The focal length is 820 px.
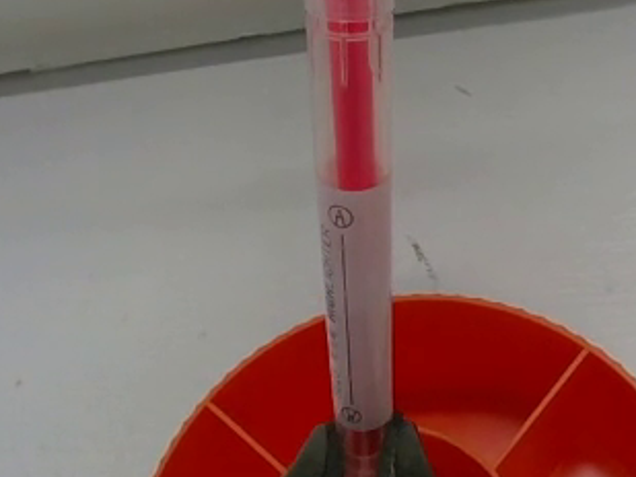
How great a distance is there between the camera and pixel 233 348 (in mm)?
340

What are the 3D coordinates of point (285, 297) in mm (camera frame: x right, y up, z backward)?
(-13, -25, -346)

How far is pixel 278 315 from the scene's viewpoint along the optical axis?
342 mm

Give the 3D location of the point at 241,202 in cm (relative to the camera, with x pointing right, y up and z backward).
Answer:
(-3.4, 1.5, -37.7)

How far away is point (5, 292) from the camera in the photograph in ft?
1.28

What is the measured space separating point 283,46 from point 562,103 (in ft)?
0.48

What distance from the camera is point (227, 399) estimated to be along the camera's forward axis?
22.4 centimetres

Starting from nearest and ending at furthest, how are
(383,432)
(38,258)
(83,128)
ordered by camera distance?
1. (383,432)
2. (38,258)
3. (83,128)

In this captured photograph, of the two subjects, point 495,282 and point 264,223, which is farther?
point 264,223

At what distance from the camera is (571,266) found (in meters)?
0.32

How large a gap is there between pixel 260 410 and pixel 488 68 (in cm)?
21.6

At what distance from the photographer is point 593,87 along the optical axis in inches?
13.92

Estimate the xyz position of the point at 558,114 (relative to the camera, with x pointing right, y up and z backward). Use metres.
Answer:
(0.104, 0.054, -0.352)

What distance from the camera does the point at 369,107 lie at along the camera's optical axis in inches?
3.65

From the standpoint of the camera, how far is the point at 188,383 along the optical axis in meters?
0.34

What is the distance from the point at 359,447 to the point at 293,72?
0.30 metres

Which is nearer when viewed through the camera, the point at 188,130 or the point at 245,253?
the point at 245,253

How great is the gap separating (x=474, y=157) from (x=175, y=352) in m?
0.15

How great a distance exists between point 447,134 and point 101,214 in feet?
0.54

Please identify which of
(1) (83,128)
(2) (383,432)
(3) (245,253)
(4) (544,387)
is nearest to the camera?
(2) (383,432)

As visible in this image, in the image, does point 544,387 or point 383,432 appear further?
point 544,387

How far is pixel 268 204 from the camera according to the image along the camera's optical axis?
37.2 centimetres

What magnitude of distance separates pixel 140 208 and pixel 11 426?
113mm
